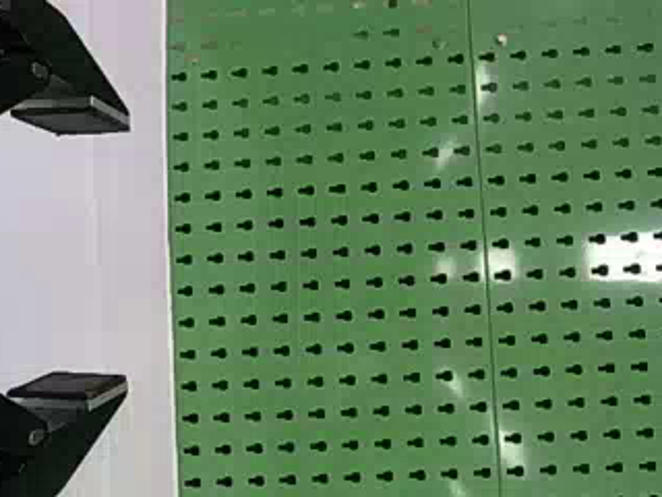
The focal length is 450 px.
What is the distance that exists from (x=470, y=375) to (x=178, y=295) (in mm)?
474

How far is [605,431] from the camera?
0.680 meters

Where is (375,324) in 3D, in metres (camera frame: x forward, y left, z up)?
(0.695, -0.069, -0.118)

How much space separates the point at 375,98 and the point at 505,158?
0.745ft

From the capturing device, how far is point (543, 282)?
0.695 m

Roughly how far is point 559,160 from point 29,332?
808 mm

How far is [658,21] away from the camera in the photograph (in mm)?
718

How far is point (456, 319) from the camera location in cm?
69.4

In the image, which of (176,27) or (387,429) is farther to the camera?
(176,27)

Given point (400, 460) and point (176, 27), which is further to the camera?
point (176, 27)

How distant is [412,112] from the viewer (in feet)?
2.345

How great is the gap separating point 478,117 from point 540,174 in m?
0.133

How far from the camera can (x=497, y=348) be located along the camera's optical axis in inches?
27.18

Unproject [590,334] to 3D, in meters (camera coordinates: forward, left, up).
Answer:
(0.689, -0.399, -0.132)

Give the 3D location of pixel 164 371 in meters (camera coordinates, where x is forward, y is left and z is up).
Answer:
(0.680, 0.257, -0.190)

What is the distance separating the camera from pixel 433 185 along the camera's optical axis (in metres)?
0.718

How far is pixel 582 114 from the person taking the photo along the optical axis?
0.714 metres

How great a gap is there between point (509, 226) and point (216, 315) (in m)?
0.481

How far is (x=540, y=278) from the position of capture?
69.6 centimetres

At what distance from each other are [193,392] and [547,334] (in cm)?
55.7
